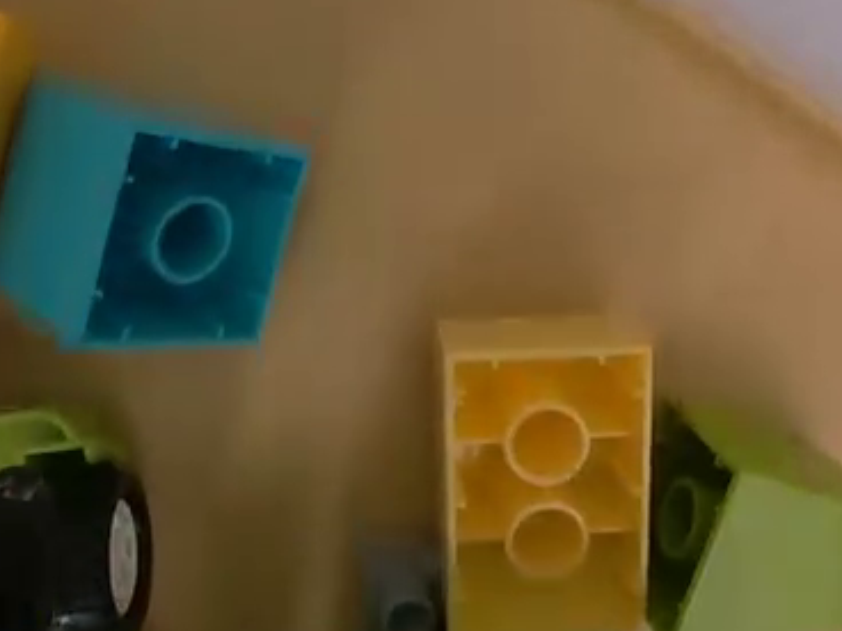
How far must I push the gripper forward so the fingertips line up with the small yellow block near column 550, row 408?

4.0 centimeters

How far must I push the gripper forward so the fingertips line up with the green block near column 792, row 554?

2.9 centimeters

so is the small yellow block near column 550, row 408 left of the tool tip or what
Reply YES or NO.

NO

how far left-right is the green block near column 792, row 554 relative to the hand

right by 4.8 centimeters

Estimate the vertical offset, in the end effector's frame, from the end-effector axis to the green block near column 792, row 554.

down by 3.7 centimeters

